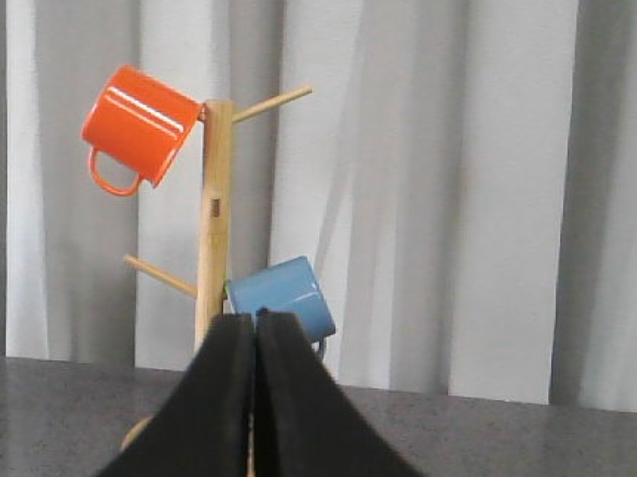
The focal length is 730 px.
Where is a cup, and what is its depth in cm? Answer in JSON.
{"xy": [139, 124], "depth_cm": 49.7}
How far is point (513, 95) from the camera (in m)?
0.647
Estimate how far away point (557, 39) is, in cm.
63.0
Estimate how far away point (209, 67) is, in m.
0.646
